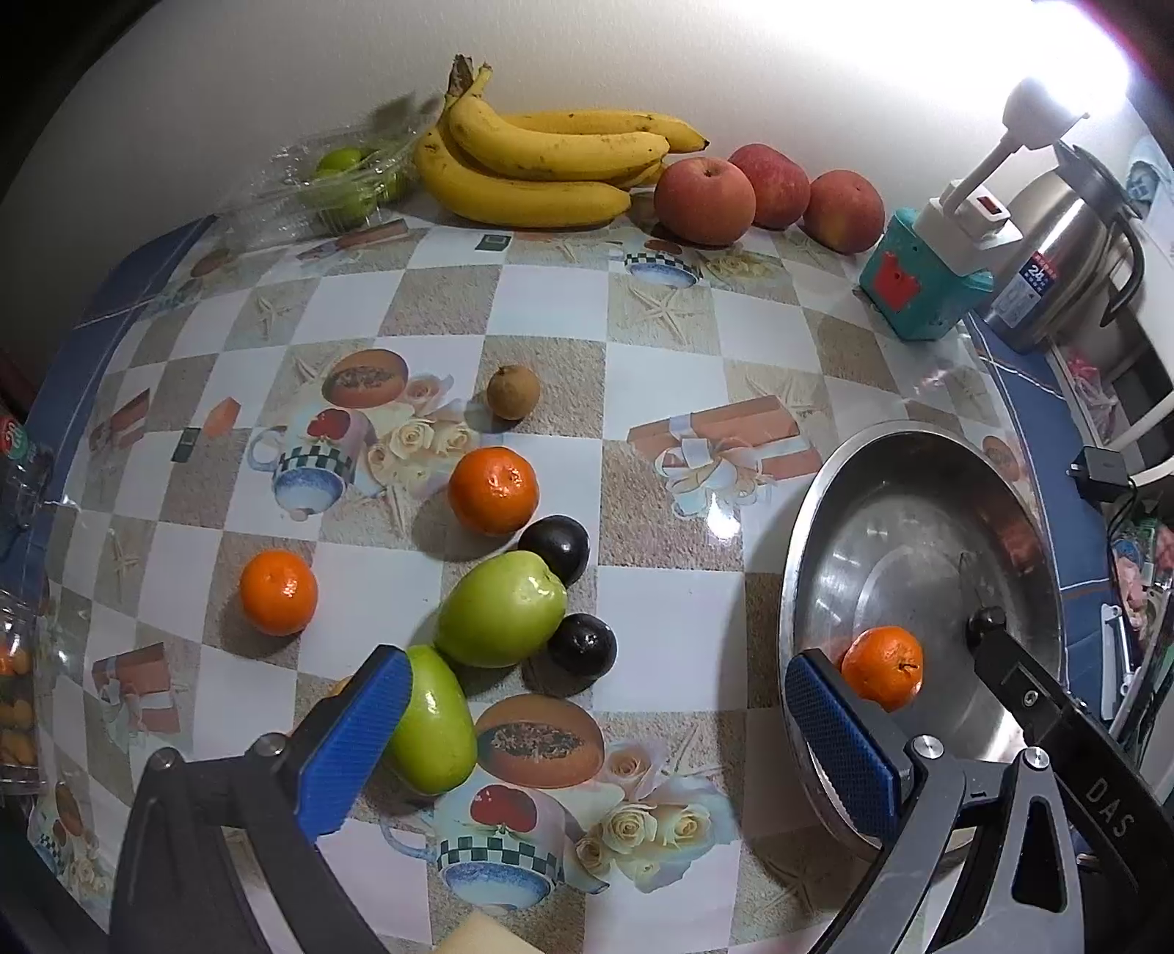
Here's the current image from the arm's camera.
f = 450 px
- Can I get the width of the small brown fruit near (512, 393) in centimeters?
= 2.6
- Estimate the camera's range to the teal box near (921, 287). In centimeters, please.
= 22.8
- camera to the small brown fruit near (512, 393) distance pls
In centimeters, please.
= 19.5
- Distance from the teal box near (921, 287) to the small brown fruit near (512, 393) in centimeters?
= 29.4
